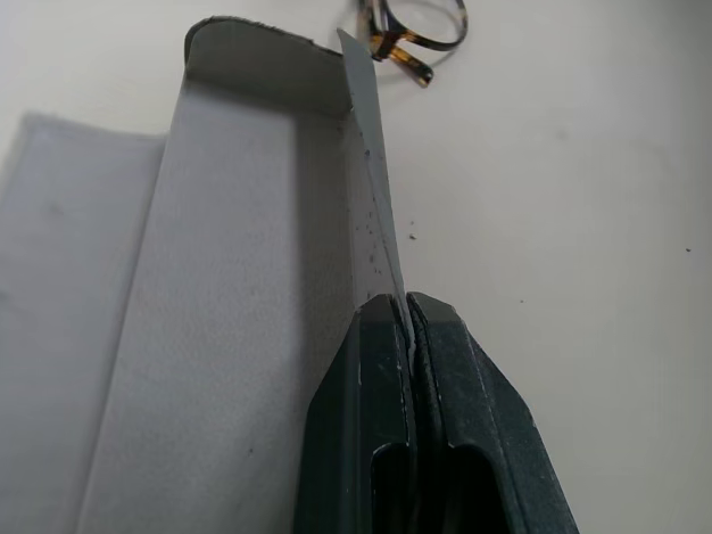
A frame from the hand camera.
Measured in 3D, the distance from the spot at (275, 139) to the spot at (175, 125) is 0.030 m.
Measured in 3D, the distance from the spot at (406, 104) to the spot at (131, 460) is 0.139 m.
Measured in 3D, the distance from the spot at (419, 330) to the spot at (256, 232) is 0.061 m.
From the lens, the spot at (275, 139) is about 0.138 m away.
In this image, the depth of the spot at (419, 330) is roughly 0.073 m.
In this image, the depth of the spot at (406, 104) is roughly 0.164 m.
